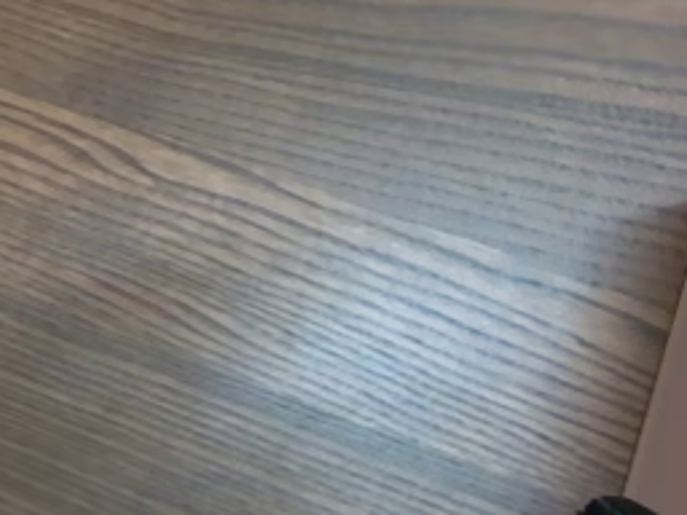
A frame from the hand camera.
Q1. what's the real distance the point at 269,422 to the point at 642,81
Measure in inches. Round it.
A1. Roughly 7 inches in a straight line.

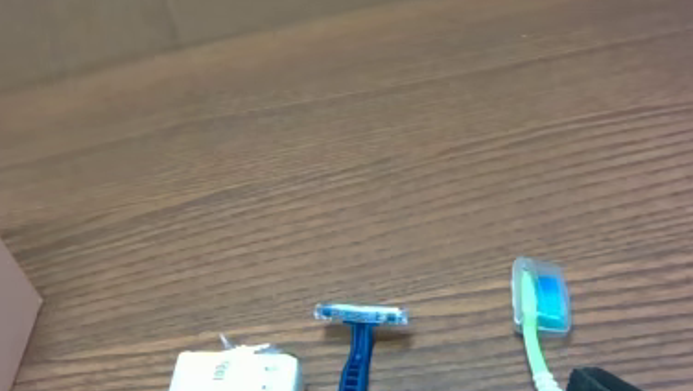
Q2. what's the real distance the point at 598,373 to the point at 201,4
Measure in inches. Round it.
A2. Roughly 22 inches in a straight line.

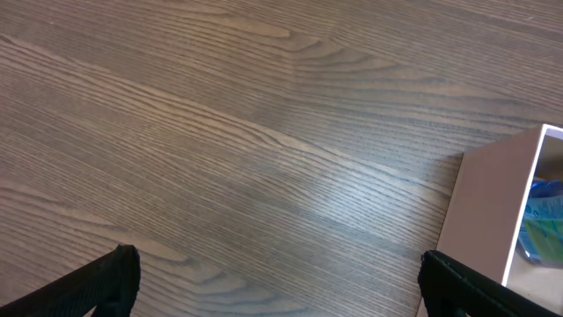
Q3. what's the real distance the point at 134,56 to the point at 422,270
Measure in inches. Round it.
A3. Roughly 15 inches in a straight line.

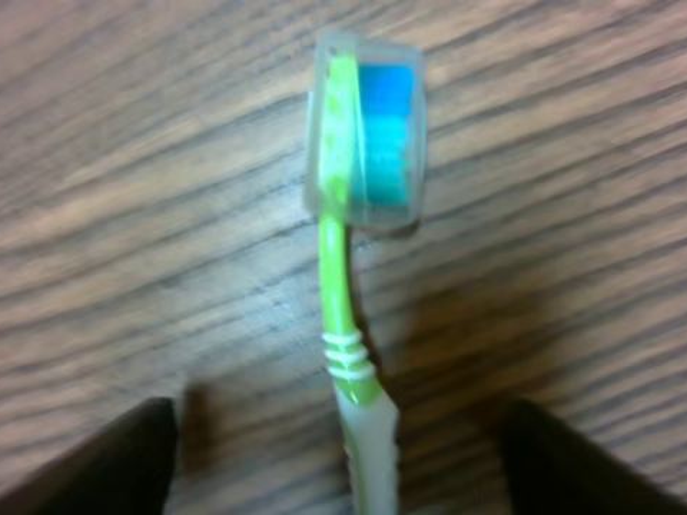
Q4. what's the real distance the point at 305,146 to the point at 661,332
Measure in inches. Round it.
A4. Roughly 3 inches in a straight line.

